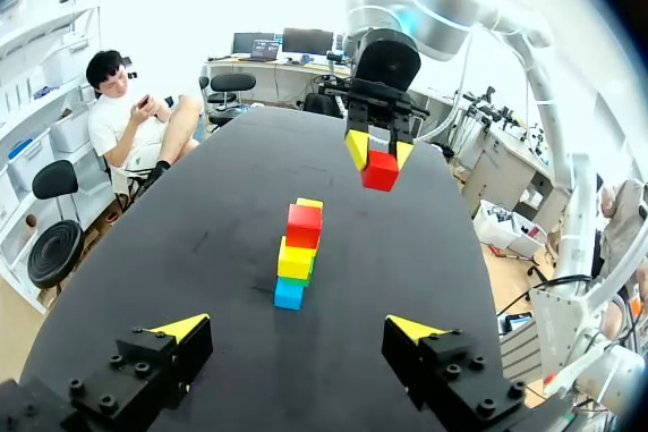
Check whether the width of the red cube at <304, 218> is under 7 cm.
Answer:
yes
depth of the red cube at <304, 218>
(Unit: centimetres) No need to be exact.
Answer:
22 cm
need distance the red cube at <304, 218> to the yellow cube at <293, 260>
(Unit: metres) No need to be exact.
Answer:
0.04 m
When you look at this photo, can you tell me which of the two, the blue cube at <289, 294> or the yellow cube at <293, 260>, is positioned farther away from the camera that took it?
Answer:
the blue cube
